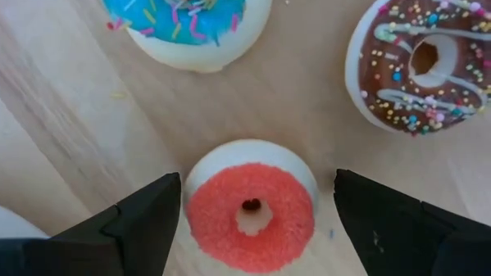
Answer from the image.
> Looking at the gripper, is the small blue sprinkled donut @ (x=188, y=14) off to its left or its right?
left
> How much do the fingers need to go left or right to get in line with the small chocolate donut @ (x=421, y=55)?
53mm right
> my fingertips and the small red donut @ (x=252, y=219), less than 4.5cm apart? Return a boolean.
true
